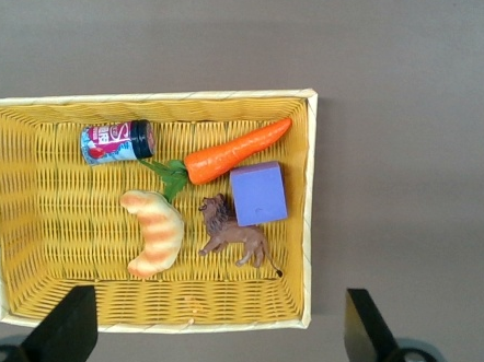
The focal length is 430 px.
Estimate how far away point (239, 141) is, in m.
0.503
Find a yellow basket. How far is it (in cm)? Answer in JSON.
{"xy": [61, 230], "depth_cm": 55.4}
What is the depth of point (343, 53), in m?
0.529
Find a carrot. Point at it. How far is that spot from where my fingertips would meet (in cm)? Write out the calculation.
Where the fingertips would meet: at (225, 298), depth: about 16.4 cm
Carrot: at (205, 164), depth: about 50.3 cm
Ahead = object depth - fingertip depth = 50.3 - 16.4 = 33.9 cm
Right of the fingertips: about -4.6 cm
Down from the fingertips: about -3.5 cm
Straight-line distance = sqrt(ahead^2 + right^2 + down^2) = sqrt(33.9^2 + (-4.6)^2 + (-3.5)^2) = 34.4 cm
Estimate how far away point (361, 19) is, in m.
0.523
